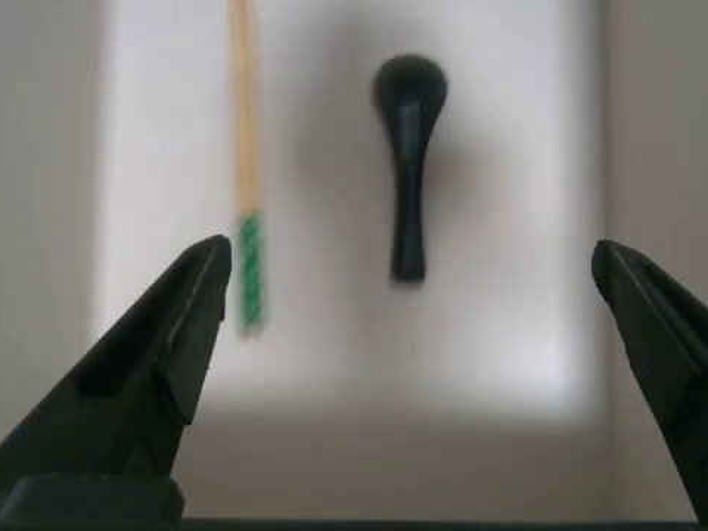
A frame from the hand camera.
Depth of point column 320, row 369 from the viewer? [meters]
Point column 320, row 369 sits about 0.313 m away.
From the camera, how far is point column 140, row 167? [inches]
Point column 140, row 167 sits about 13.4 in away.
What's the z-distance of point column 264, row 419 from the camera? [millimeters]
Its depth is about 314 mm.
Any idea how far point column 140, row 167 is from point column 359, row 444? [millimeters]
The distance is about 236 mm.
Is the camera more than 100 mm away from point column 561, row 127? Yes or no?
yes
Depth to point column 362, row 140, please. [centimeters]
32.7 cm.
